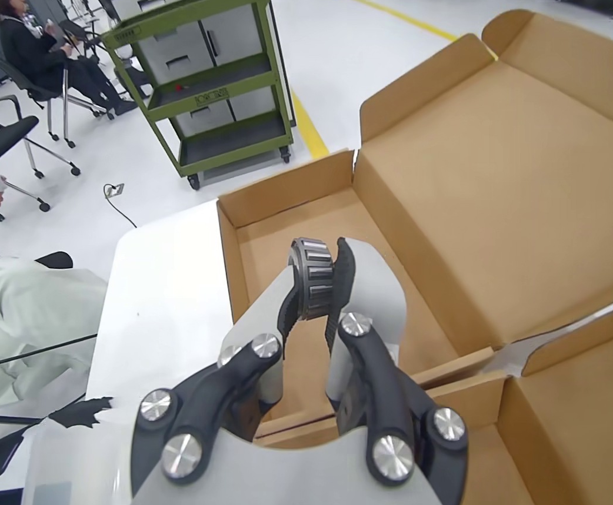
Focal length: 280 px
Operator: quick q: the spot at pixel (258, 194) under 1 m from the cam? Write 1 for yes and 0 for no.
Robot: 1
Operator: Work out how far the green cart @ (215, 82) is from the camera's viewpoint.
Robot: about 1.27 m
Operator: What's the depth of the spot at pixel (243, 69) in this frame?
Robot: about 1.29 m
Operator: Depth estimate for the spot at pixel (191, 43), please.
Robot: about 1.31 m
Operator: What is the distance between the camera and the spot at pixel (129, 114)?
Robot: about 2.34 m
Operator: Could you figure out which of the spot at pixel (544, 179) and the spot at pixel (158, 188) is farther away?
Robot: the spot at pixel (158, 188)
